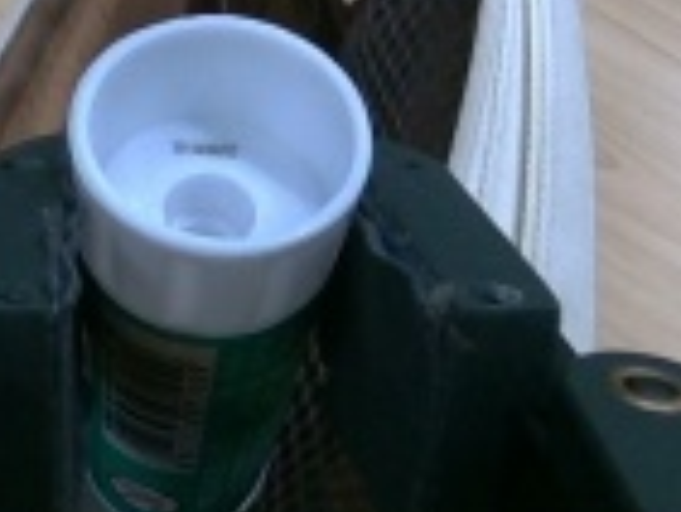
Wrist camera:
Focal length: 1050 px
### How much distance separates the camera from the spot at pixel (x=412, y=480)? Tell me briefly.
Around 8 cm.

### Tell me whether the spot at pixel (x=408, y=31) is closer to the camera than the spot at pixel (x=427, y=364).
no

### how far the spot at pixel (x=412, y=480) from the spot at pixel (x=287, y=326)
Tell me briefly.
Around 2 cm.

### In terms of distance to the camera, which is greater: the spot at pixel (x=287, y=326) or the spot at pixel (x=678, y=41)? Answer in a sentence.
The spot at pixel (x=678, y=41) is farther.

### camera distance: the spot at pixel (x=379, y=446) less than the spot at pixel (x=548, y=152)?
yes

